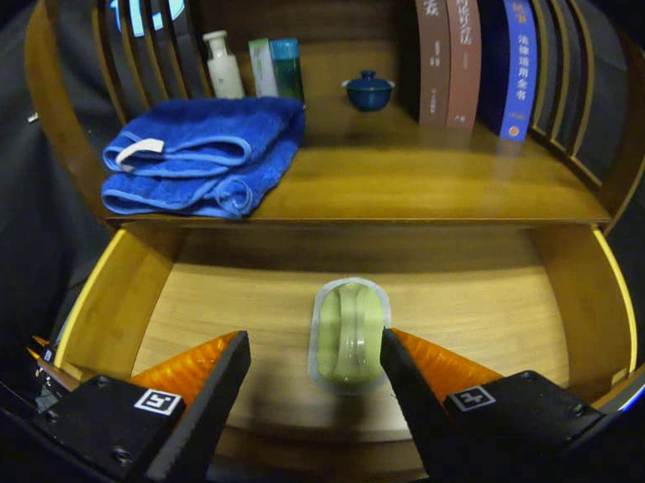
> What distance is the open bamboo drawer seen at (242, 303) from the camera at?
28.4 cm.
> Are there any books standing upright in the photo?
Yes, on the right.
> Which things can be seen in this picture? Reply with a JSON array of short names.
["folded towel", "books", "small lidded pot", "white bottle", "green bottle", "wooden shelf", "open drawer", "pale green object with a handle", "gripper fingers"]
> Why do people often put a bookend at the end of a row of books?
It keeps the books from tipping over.
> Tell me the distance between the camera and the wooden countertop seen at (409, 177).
22.3 cm.
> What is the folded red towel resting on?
The towel is blue; it's on a wooden shelf.
